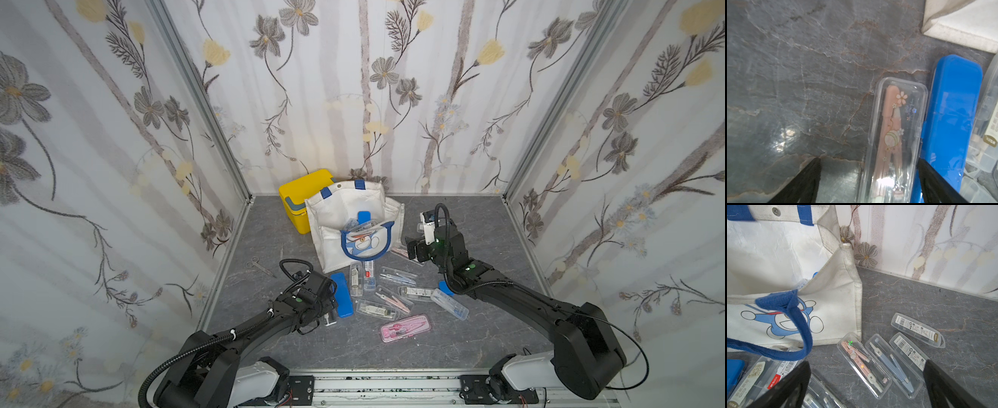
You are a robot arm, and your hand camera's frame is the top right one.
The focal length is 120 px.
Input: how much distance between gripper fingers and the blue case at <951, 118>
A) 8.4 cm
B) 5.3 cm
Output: A
